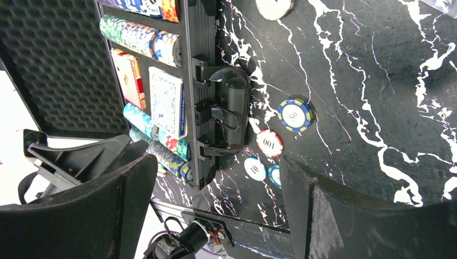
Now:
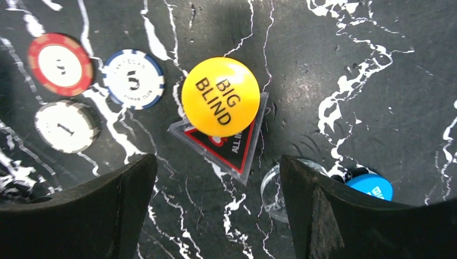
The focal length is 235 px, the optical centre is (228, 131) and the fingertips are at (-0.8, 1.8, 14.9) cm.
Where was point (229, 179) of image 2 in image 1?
[431, 23]
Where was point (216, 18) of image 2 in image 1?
out of view
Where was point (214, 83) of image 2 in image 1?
out of view
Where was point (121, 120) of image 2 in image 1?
out of view
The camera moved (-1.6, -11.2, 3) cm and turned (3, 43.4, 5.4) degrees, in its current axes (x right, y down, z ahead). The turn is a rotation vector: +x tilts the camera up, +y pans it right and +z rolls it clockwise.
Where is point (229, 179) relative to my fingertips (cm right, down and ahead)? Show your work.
Same point in image 1: (431, 23)
Lens distortion: small
Corrected for the turn = (431, 23) rotated by (-3, -43.4, -5.4) degrees = (209, 54)
Parallax in y = 54 − 179 = -125 px
Pixels from centre = 54 − 131 = -77 px
Depth = (focal length × move down − pixels from centre × move ahead) / parallax = (235 × (-11.2) − (-77) × 3) / (-125) = (-2632 − (-231)) / (-125) = -2401 / (-125) = 19.2 cm
Right of the camera = (x − centre x) × depth / focal length = (229 − 228) × 19.2 / 235 = 0.1 cm
Down from the camera = (y − centre y) × depth / focal length = (179 − 131) × 19.2 / 235 = 3.9 cm
From the fingertips = (right, down, depth) − fingertips = (0.1, 3.9, 19.2) − (-0.8, 1.8, 14.9) = (0.9, 2.1, 4.3) cm
Between the fingers? no
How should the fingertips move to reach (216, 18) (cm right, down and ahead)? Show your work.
Same point in image 1: out of view, so can't triangulate
Depth ≈ 14.0 cm
Right of the camera = (x − centre x) × depth / focal length = (216 − 228) × 14.0 / 235 = -0.7 cm
Down from the camera = (y − centre y) × depth / focal length = (18 − 131) × 14.0 / 235 = -6.7 cm
From the fingertips = (right, down, depth) − fingertips = (-0.7, -6.7, 14.0) − (-0.8, 1.8, 14.9) = (0.1, -8.5, -0.9) cm
Between the fingers? no
